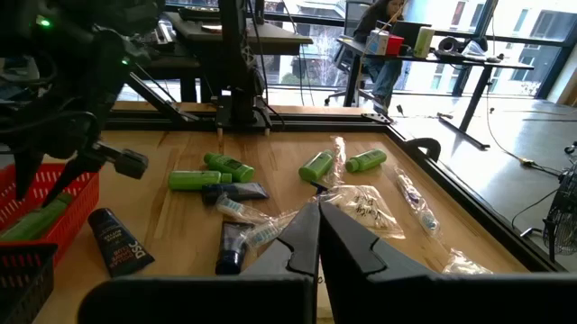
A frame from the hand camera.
**Question:** Which sits closer to the camera, the spot at pixel column 549, row 170 or the spot at pixel column 389, row 188, in this frame?
**Answer:** the spot at pixel column 389, row 188

**Question:** Pick the nearer of the spot at pixel column 399, row 158 and the spot at pixel column 215, row 84.
**Answer:** the spot at pixel column 399, row 158

**Question:** Say which is more distant from the camera: the spot at pixel column 529, row 145 or the spot at pixel column 37, row 33.
**Answer:** the spot at pixel column 529, row 145

**Question:** Can you tell how far the spot at pixel column 321, row 84 is from the camera? Answer in cm.
**Answer:** 364.8 centimeters

